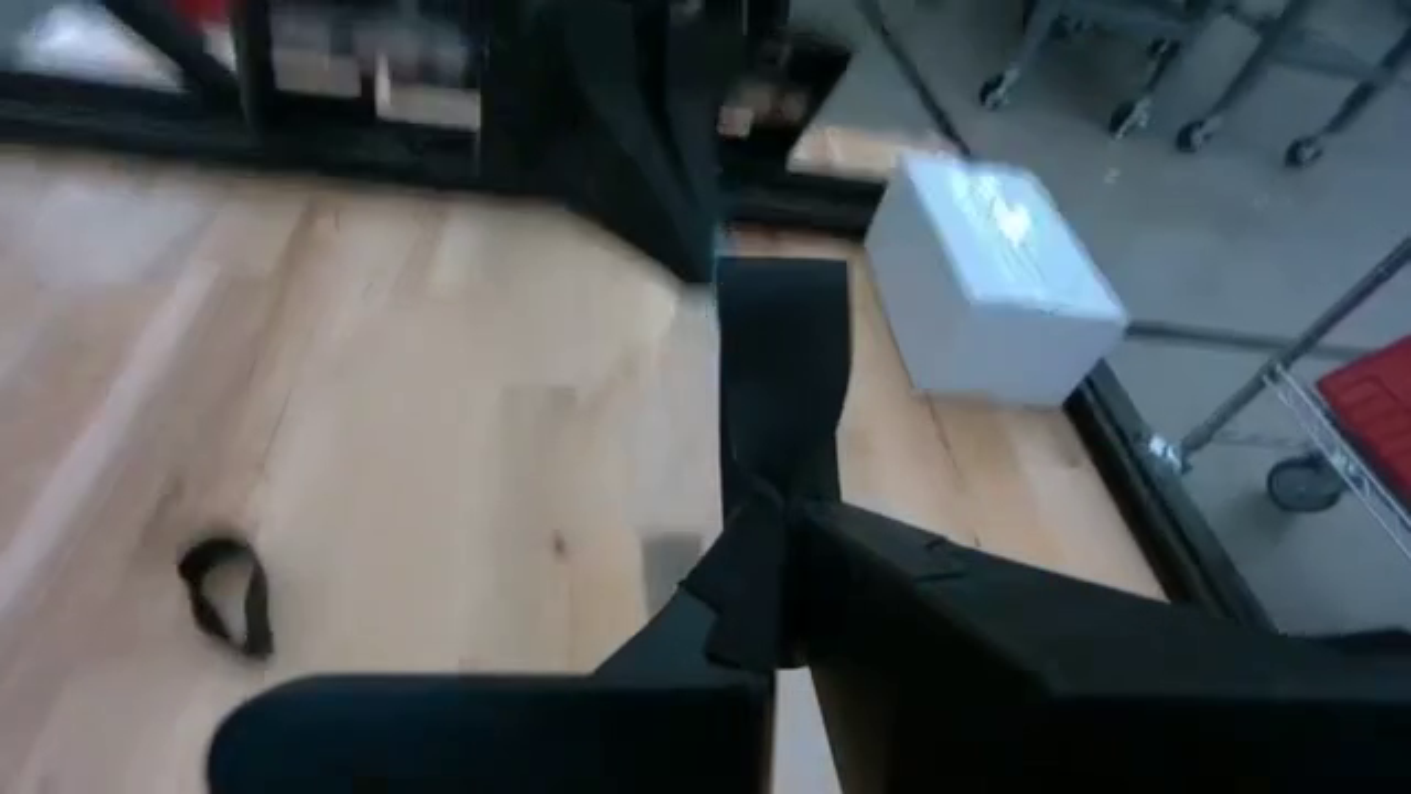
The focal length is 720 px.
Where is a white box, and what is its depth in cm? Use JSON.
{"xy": [1006, 316], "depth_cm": 40.5}
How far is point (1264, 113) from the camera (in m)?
3.28
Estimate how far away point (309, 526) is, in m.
0.31
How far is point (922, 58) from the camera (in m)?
2.97
